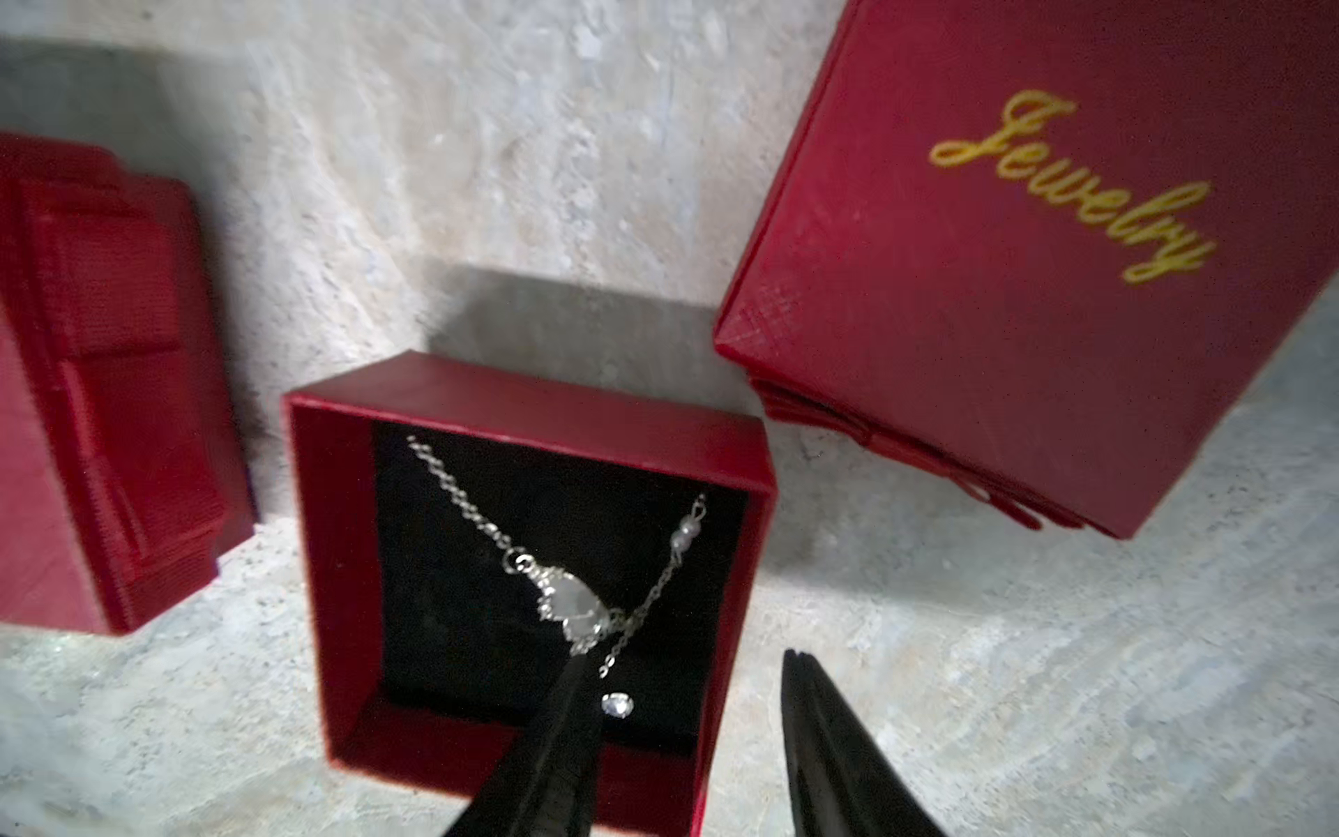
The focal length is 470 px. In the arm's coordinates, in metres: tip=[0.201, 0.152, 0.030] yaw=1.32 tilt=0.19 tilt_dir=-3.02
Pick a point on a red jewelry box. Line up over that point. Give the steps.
Red jewelry box: pixel (1043, 248)
Going straight down, the gripper lands at: (690, 616)
Gap right in the image ≈ 0.055 m
Gap up in the image ≈ 0.078 m
Image right, in the arm's axes = (cos(yaw), sin(yaw)) = (cos(1.32), sin(1.32)) = (0.248, 0.969)
Image up, in the arm's axes = (-sin(yaw), cos(yaw)) = (-0.969, 0.248)
Move = gap right × image right + gap up × image up = 0.055 × (0.248, 0.969) + 0.078 × (-0.969, 0.248) = (-0.062, 0.073) m
Goal = tip + move = (0.201, 0.152) + (-0.062, 0.073) = (0.139, 0.225) m
Length of the move = √((-0.062)² + 0.073²) = 0.096 m
Lined up already (within 0.02 m)? 0.096 ≥ 0.02, so no
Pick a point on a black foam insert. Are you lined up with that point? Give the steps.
Black foam insert: pixel (471, 660)
Going straight down, the gripper lands at: (690, 616)
Gap right in the image ≈ -0.054 m
Gap up in the image ≈ -0.013 m
Image right, in the arm's axes = (cos(yaw), sin(yaw)) = (cos(1.32), sin(1.32)) = (0.248, 0.969)
Image up, in the arm's axes = (-sin(yaw), cos(yaw)) = (-0.969, 0.248)
Move = gap right × image right + gap up × image up = -0.054 × (0.248, 0.969) + (-0.013) × (-0.969, 0.248) = (-0.001, -0.056) m
Goal = tip + move = (0.201, 0.152) + (-0.001, -0.056) = (0.200, 0.096) m
Length of the move = √((-0.001)² + (-0.056)²) = 0.056 m
Lined up (within 0.02 m)? 0.056 ≥ 0.02, so no
